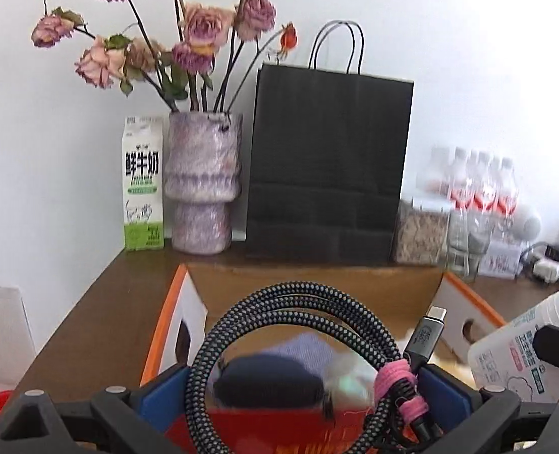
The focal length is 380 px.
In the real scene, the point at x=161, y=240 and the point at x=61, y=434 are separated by 60.9 centimeters, point to point.
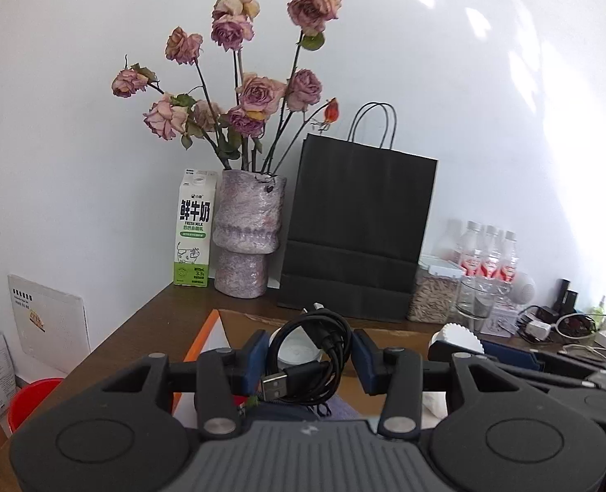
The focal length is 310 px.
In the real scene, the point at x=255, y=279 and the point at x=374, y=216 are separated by 25.7 centimeters, point to point.
